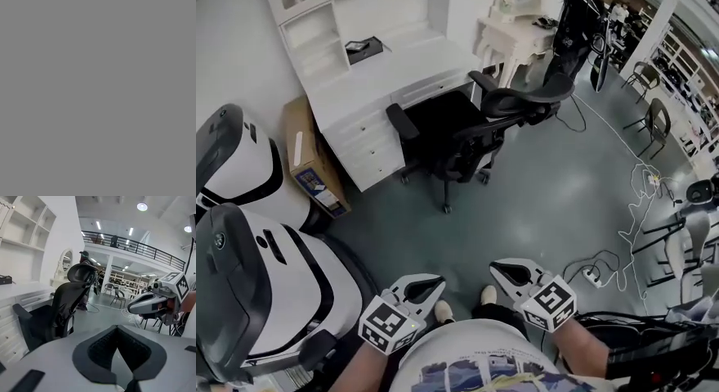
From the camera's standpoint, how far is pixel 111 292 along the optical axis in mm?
4633

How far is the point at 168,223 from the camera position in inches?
102.27

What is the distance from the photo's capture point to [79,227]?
1.91m

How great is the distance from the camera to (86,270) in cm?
58.1

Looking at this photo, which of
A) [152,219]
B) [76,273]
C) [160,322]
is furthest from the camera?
[152,219]

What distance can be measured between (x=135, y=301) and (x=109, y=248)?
188.32 inches

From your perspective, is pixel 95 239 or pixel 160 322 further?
pixel 95 239

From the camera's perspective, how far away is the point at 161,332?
1.52 metres

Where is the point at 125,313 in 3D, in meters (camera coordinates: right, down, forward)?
(0.909, 0.689, 2.516)

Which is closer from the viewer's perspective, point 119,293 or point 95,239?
point 119,293

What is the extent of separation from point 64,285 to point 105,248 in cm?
460.1

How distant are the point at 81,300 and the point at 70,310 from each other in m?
1.36

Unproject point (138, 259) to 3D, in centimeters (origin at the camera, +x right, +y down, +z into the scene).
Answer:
(234.3, -205.9, 387.0)

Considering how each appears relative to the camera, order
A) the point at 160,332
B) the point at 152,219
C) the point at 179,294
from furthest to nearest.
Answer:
the point at 152,219, the point at 160,332, the point at 179,294

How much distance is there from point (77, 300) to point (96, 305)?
6.339 feet

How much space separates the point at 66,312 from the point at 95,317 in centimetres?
134.8

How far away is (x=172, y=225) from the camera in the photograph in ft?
8.35

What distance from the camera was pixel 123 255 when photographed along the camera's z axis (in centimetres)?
402.1

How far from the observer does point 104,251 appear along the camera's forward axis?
4.25m

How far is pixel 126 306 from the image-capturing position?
10.344 ft

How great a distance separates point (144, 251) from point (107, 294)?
3.78 meters

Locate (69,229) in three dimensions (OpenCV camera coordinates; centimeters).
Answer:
(-81.5, -156.9, 159.5)
